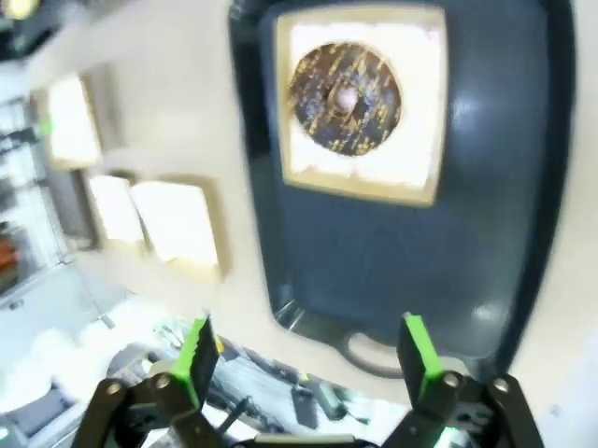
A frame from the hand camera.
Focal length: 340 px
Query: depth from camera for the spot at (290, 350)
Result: 48.0 centimeters
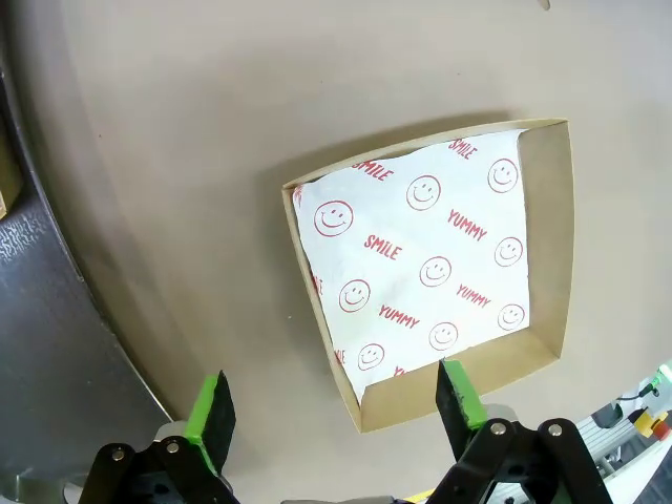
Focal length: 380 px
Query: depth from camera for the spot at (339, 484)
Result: 25.9 centimeters
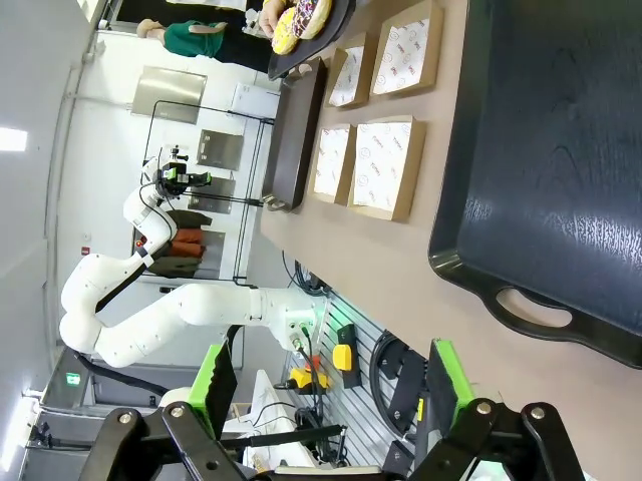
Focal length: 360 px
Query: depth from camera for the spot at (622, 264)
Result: 21.7 centimeters
